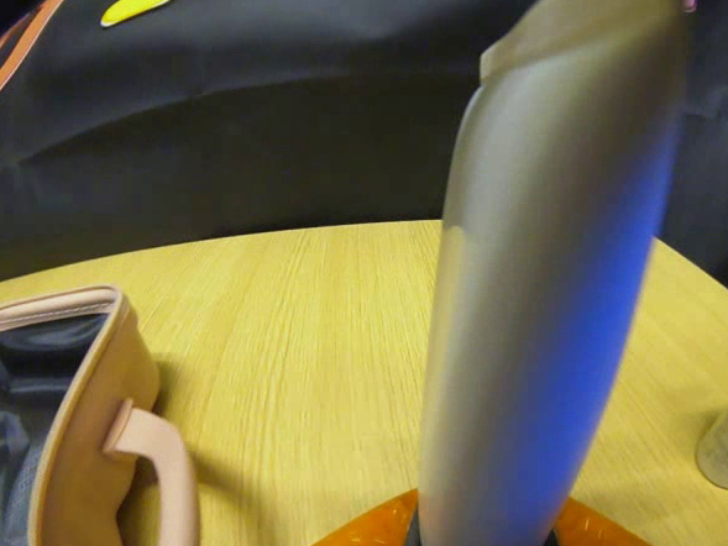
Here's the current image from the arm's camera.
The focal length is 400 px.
Estimate how far from the lens point <418, 108> is. In centimeters, please. Digits only. Answer: 36.2
Looking at this photo, what's the depth of point <347, 225>? In centimeters, please. Digits only. Answer: 43.0
camera to point <239, 140> distance pls
In centimeters, please. Digits only. Answer: 37.1
So how far away from us is point <676, 451> in this picture? In centimeters, please. Digits only. Answer: 13.1
Can you tell how far point <303, 104> is from the camera? In centimeters, please. Digits only. Answer: 35.7
Depth reading at point <281, 372>? In centimeters, please. Digits only. Answer: 22.8
What depth would a depth sensor at the camera report for point <335, 174>? In centimeters, please. Digits only. Answer: 39.7
Measure point <281, 372> to point <676, 451>, straight line. In centimeters, please. Digits only. Answer: 23.1
